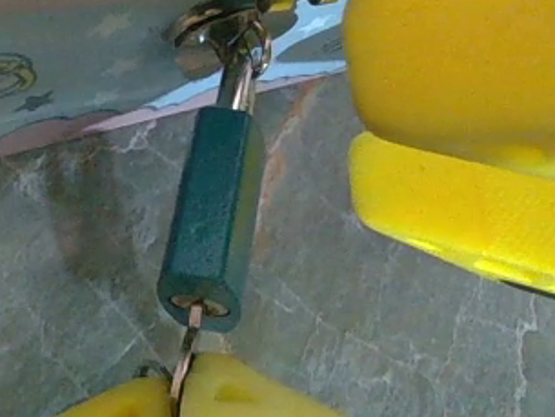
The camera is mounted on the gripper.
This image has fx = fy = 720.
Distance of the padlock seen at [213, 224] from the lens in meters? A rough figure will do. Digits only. 0.09
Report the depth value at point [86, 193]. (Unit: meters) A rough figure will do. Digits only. 0.13
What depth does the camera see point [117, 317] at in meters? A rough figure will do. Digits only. 0.13
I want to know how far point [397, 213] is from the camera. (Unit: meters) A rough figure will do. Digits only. 0.12
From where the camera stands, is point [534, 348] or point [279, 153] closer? point [279, 153]
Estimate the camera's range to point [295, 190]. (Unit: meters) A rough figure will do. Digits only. 0.16
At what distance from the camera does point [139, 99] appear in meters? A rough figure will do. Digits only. 0.12
